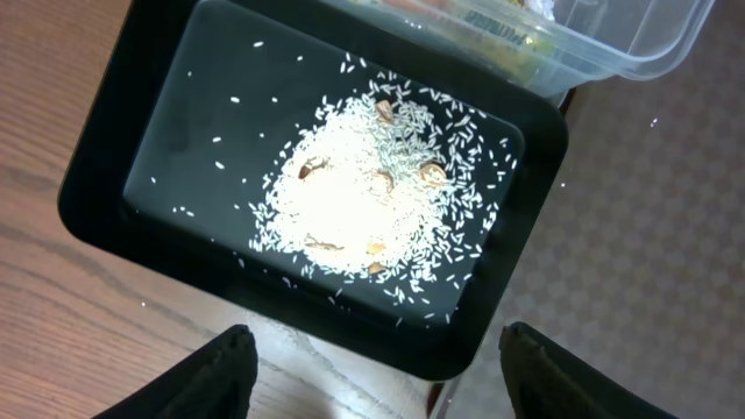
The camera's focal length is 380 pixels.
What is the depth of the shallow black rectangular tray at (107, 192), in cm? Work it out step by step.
Real span ≈ 27.3 cm
Edges: (103, 81), (520, 252)
Span in the image = sqrt((520 - 103)^2 + (252 - 81)^2) = 451 px
Distance from the camera = focal length * real span / span in the image = 380 * 27.3 / 451 = 23.0 cm
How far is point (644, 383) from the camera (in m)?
0.275
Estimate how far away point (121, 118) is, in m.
0.239
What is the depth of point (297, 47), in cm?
25.6
